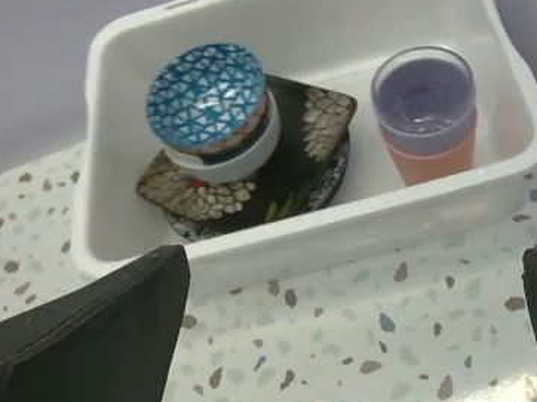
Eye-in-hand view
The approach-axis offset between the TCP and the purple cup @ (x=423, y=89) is 29.9 centimetres.
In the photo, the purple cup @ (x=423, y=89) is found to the right of the gripper.
